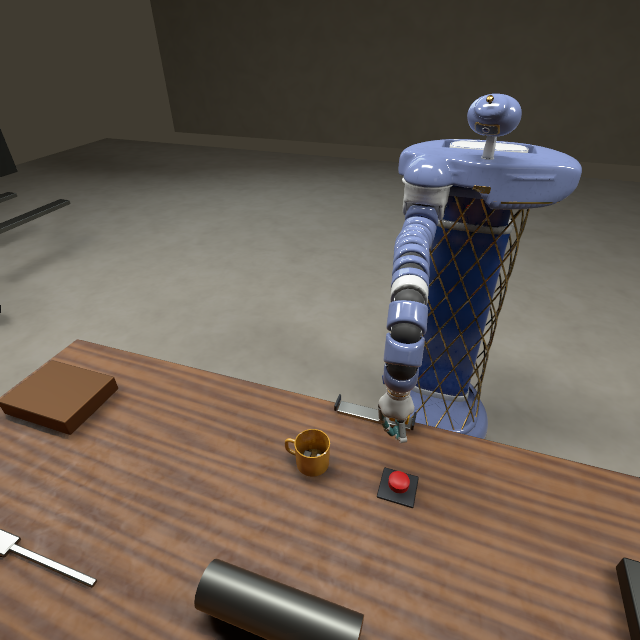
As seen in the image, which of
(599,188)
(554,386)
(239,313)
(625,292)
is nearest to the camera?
(554,386)

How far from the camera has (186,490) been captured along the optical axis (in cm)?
117.0

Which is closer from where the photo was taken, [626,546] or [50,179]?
[626,546]

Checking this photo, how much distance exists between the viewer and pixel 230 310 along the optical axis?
11.321 feet

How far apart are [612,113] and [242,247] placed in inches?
243.51

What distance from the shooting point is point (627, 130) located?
656.9cm

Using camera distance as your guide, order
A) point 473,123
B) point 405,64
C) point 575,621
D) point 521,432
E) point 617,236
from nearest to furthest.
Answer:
point 575,621 → point 473,123 → point 521,432 → point 617,236 → point 405,64

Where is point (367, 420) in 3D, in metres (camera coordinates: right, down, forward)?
(0.153, 0.323, 1.366)

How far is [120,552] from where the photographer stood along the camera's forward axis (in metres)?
1.034

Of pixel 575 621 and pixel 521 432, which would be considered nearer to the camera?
pixel 575 621

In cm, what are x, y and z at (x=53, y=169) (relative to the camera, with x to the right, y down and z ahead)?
(-428.3, -241.9, 682.6)

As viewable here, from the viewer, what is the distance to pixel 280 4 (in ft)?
23.528

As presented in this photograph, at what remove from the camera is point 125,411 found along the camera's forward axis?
4.626 ft

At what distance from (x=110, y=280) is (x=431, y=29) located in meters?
6.250

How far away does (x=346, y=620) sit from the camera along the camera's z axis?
830 mm

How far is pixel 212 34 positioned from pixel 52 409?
8.561 m

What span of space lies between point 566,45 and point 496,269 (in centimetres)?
653.3

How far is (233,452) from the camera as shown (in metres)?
1.273

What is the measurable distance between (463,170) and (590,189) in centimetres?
556.5

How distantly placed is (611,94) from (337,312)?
6.169m

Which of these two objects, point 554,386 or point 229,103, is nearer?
point 554,386

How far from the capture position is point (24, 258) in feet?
13.911

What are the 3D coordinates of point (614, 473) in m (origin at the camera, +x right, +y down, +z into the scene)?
(0.836, 0.436, 1.206)
